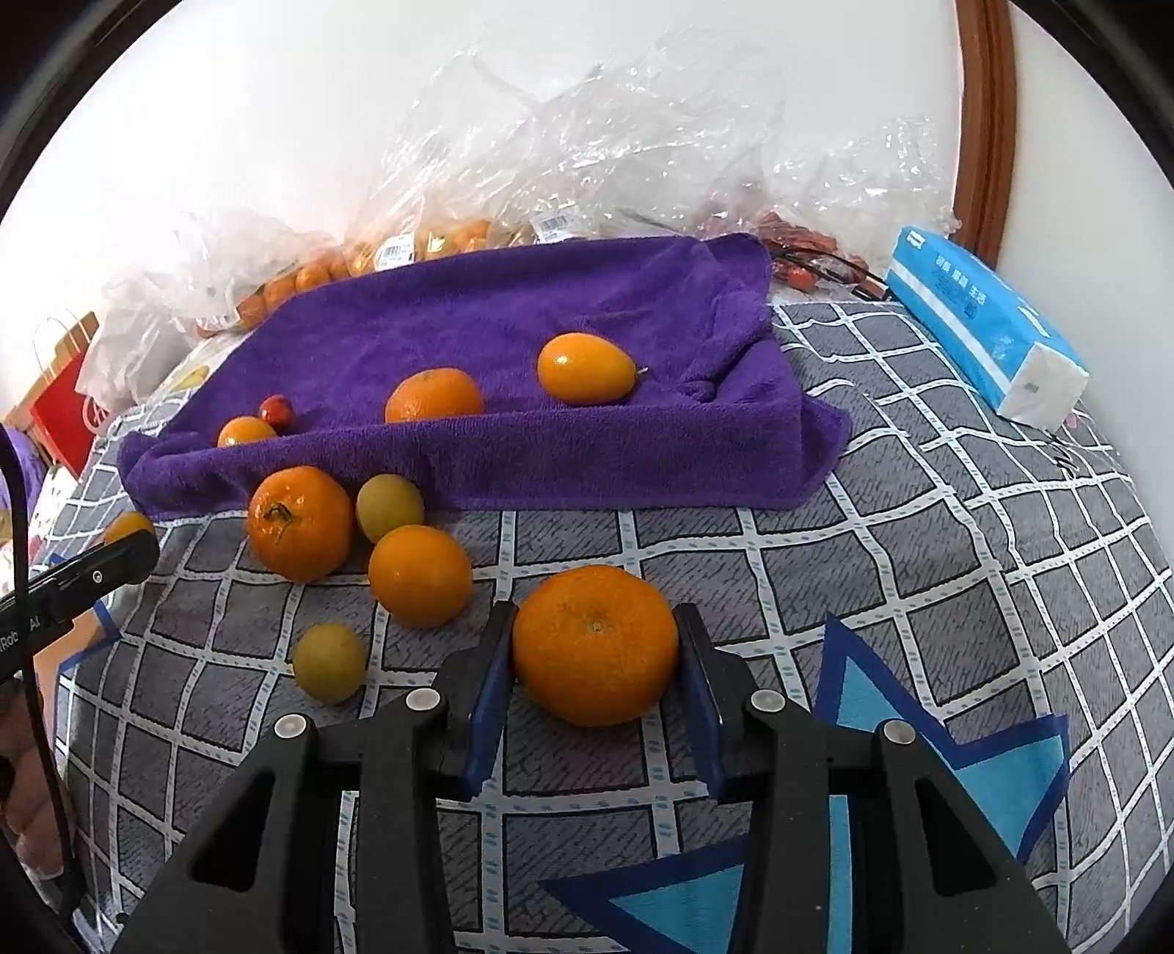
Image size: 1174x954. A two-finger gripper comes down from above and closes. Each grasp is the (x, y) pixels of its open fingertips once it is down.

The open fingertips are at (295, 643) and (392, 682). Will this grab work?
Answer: Yes

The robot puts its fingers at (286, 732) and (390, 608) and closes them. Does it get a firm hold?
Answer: No

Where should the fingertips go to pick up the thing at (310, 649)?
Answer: [[283, 644], [400, 701]]

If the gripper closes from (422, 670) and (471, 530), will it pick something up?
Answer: Yes

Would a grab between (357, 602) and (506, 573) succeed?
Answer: Yes

